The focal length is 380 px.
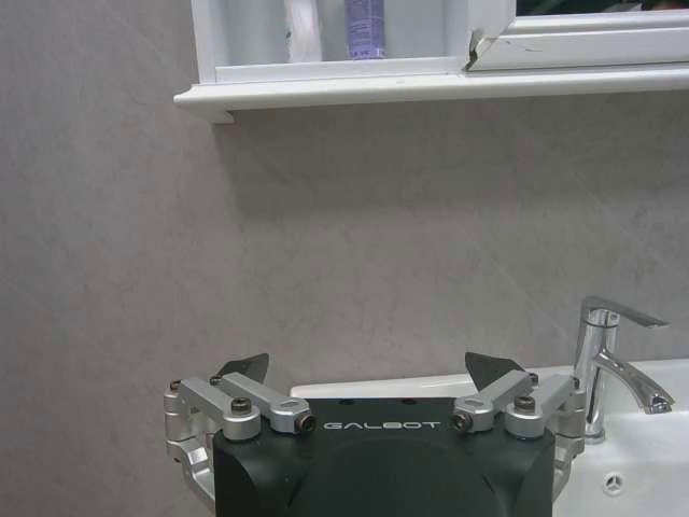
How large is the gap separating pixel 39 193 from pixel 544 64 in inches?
24.21

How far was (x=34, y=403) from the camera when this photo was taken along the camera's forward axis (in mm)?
527

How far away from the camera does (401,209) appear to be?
0.500 meters

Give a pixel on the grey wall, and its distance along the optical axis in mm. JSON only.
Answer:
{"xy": [378, 238], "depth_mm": 505}

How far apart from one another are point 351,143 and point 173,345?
0.366 metres

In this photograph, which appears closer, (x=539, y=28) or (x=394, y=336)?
(x=539, y=28)

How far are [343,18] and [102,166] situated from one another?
35.1 cm

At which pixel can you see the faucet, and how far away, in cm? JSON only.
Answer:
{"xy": [604, 366], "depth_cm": 45.3}

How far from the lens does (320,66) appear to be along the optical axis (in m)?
0.381

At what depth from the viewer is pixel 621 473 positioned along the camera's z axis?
456mm

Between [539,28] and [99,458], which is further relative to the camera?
[99,458]

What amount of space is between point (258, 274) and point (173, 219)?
0.131m

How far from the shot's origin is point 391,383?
1.750 ft

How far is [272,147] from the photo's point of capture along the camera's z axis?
0.478 meters

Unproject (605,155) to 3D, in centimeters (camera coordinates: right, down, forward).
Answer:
(36.7, -13.9, 50.0)

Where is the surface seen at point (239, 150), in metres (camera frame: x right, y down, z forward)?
(-0.120, -0.138, 0.477)

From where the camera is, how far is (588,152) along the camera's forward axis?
0.498 metres

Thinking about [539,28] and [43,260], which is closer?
[539,28]

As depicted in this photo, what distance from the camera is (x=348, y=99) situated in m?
0.386
